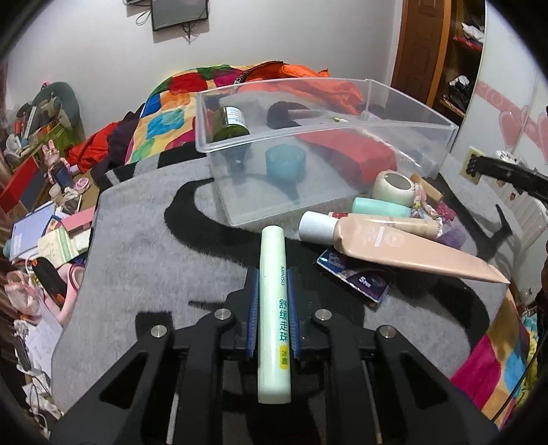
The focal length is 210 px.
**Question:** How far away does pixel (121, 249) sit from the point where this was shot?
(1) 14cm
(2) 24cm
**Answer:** (1) 14cm

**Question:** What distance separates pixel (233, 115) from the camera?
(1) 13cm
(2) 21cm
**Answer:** (2) 21cm

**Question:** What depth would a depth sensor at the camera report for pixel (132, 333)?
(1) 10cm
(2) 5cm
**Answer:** (1) 10cm

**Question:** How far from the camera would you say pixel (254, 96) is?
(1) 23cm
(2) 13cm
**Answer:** (1) 23cm

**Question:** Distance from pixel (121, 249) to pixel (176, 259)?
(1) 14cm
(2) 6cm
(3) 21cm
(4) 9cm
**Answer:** (2) 6cm

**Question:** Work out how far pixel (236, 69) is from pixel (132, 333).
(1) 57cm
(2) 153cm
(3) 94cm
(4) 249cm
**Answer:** (3) 94cm

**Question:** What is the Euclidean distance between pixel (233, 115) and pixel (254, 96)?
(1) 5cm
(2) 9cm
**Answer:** (1) 5cm

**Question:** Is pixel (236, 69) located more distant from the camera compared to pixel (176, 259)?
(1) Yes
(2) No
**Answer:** (1) Yes

